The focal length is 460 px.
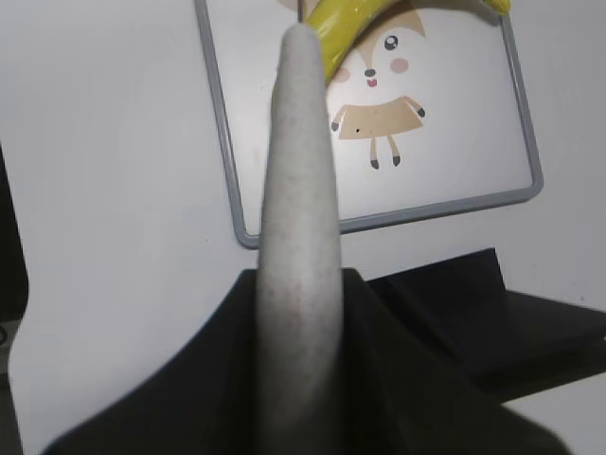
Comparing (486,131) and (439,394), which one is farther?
(486,131)

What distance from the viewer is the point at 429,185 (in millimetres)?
328

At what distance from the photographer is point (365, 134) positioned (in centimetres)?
32.7

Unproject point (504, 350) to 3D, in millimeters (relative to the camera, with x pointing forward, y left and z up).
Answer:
(219, -93, -66)

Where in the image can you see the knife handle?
(300, 209)

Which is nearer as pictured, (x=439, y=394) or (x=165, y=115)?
(x=439, y=394)

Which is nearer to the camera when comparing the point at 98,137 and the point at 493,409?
the point at 493,409

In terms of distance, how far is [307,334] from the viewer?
8.6cm

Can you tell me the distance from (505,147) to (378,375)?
0.980 feet

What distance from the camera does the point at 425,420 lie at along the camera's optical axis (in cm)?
6.1

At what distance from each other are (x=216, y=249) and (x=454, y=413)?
0.27 metres

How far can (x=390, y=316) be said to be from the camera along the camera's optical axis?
0.09 metres

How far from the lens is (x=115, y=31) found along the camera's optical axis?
0.33 m

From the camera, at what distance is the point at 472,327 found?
261 mm

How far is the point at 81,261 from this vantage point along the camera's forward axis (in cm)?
31.8

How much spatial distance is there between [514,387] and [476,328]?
53 mm

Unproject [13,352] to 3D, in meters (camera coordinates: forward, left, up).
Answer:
(0.313, 0.195, -0.095)

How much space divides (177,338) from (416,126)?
22.2 centimetres
